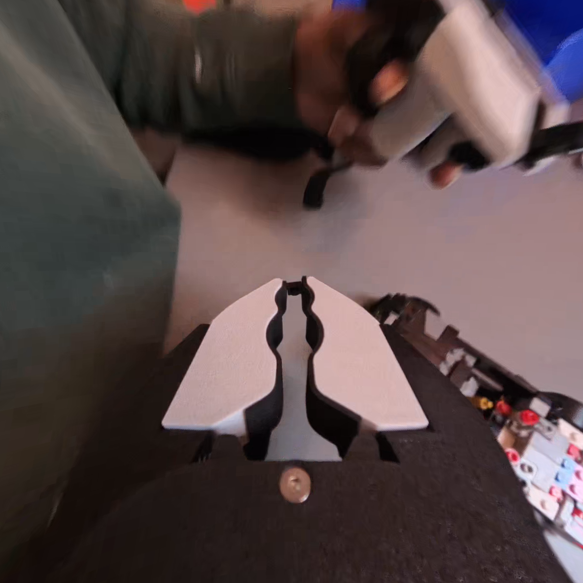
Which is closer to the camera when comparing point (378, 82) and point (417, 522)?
point (417, 522)

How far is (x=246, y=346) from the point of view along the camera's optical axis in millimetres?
86

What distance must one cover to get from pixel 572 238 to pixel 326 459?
0.857 ft

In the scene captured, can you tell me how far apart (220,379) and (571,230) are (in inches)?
11.84

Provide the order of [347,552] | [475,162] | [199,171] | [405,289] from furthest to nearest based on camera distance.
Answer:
[199,171] > [405,289] > [475,162] > [347,552]

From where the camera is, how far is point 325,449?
16.5cm

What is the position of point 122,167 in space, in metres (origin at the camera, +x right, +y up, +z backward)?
(-0.109, 0.080, -0.176)

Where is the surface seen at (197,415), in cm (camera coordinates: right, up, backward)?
(-2.3, -3.1, -6.5)

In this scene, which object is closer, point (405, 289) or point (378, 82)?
point (378, 82)

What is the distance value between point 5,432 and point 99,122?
0.18 meters

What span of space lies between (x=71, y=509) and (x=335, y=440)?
0.189 feet

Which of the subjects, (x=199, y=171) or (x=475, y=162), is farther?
(x=199, y=171)

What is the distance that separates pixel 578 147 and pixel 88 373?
24.2cm

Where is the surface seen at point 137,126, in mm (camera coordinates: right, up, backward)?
(-166, 178, -295)

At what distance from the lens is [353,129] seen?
0.17 m

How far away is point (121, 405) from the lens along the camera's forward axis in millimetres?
177

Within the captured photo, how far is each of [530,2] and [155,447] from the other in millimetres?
594

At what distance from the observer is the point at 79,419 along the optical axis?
0.510ft

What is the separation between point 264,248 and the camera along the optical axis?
233mm

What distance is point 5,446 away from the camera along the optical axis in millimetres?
127

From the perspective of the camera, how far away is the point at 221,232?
0.800ft

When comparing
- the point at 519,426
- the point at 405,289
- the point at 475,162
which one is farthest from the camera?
the point at 405,289

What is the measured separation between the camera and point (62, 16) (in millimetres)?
158
